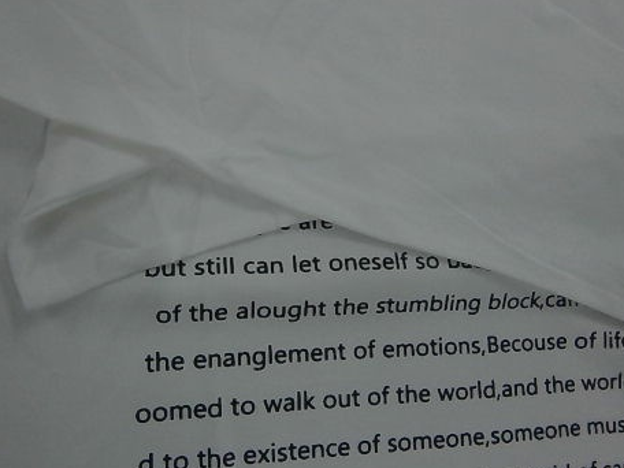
[request] delta depth pixel (587, 244) vs pixel (125, 275)?
[reply] ~5.3 centimeters
[request] what depth is pixel (542, 43) at
[reply] ~35.6 centimeters
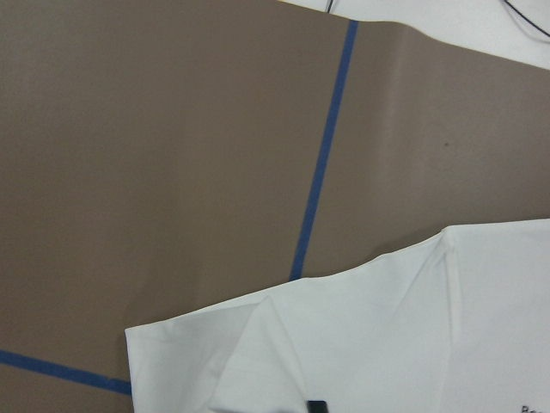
[request] what depth is pixel (323, 310) at
[reply] ~34.0 centimeters
